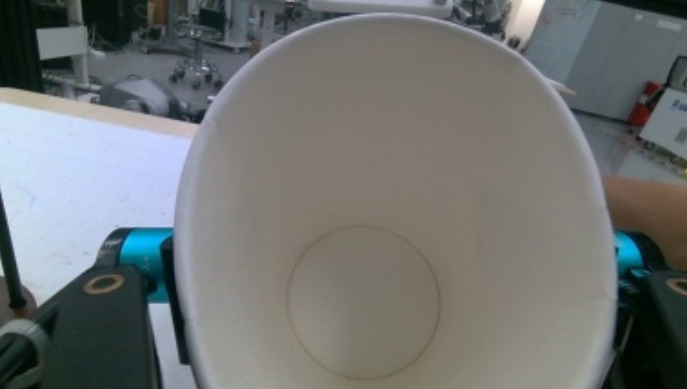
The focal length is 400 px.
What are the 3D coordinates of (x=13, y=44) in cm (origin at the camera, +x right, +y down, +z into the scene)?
(-86.2, -39.2, 100.7)

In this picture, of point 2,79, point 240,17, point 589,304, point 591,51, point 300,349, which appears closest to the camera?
point 589,304

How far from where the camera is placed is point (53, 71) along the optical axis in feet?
7.595

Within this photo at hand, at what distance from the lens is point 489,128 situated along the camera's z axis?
0.091 m

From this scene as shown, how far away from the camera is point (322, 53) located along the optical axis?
86mm

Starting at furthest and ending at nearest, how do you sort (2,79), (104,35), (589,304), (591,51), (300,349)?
(591,51)
(104,35)
(2,79)
(300,349)
(589,304)

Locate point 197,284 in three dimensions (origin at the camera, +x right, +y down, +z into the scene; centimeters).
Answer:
(-2.5, 1.5, 6.7)

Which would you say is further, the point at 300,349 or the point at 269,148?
the point at 300,349

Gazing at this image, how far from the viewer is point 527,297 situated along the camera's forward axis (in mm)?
86

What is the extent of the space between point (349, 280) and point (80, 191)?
351mm

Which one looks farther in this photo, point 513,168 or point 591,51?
point 591,51

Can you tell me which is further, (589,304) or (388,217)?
(388,217)

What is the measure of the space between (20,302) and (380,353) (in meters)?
0.233

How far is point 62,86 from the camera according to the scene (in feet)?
7.199

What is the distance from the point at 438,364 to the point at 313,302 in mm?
42

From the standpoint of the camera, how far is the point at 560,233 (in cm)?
8.2

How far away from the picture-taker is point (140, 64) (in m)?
3.109

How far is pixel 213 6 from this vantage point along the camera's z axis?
11.510 feet

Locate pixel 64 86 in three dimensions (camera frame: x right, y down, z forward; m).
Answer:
(-1.587, -0.615, 2.196)

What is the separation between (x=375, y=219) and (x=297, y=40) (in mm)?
66

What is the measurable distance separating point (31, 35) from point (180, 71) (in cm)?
216.3

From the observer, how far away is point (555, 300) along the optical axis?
0.263 feet

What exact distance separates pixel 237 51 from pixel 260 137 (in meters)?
4.333
